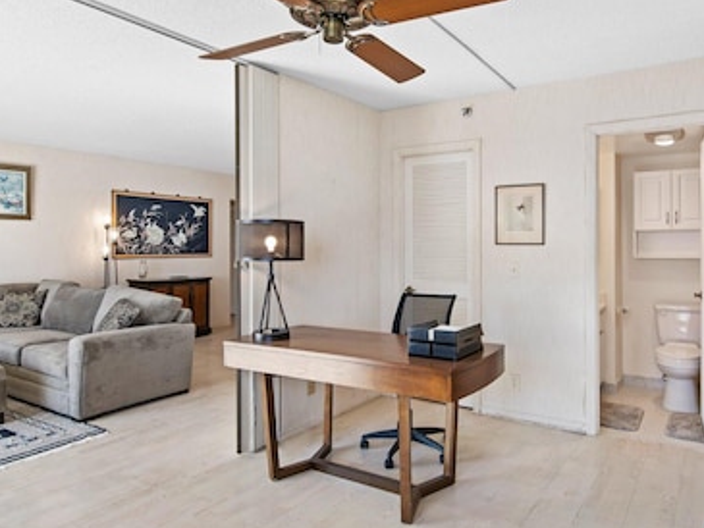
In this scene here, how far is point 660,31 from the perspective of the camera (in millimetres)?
2641

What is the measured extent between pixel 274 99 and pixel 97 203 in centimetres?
405

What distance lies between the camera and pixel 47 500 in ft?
9.22

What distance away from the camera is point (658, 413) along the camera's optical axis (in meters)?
3.81

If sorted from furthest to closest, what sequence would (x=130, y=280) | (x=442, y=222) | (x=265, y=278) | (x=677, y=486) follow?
(x=130, y=280)
(x=442, y=222)
(x=265, y=278)
(x=677, y=486)

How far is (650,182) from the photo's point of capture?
175 inches

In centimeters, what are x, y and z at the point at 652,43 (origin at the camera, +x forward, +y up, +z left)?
(279, 121, -166)

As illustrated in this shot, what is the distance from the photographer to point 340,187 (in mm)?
4030

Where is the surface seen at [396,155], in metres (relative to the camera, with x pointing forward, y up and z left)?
(4.31, 0.88, -0.37)

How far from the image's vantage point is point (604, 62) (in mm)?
3110

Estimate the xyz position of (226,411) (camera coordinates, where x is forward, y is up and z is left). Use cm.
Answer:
(419, -111, 93)

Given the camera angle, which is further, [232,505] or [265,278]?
[265,278]

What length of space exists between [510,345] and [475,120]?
1.67 meters

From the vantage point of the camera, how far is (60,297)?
5.52m

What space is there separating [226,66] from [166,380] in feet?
8.39

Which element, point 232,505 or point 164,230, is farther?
point 164,230

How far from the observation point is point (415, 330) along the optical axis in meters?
2.49

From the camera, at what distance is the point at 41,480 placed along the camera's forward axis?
3.04 metres

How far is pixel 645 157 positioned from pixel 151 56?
4023mm

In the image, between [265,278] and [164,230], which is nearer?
[265,278]

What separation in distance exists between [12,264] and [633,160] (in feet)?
20.7

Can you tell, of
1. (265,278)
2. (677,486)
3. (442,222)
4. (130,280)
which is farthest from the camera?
(130,280)

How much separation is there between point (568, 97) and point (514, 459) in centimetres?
234
